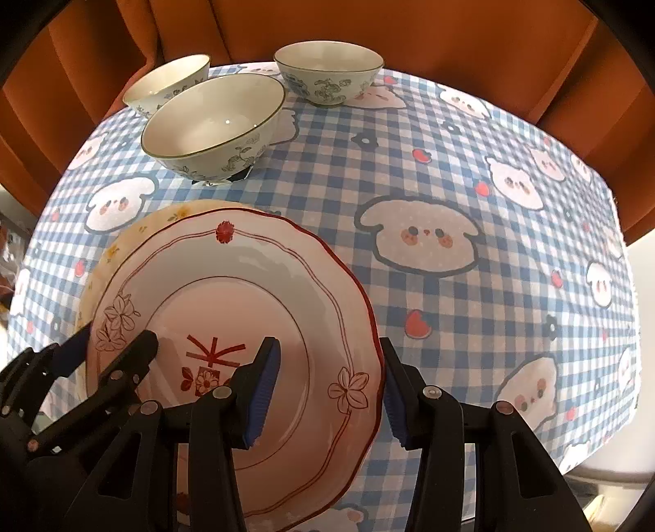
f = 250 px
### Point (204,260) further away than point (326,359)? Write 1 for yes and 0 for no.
1

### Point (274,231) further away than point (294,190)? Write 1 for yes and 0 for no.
0

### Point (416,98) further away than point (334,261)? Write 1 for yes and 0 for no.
1

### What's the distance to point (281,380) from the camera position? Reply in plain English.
It's roughly 11.9 cm from the lens.

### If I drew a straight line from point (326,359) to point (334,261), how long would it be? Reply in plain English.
roughly 4.5 cm

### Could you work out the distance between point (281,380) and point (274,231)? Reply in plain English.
I get 7.6 cm.

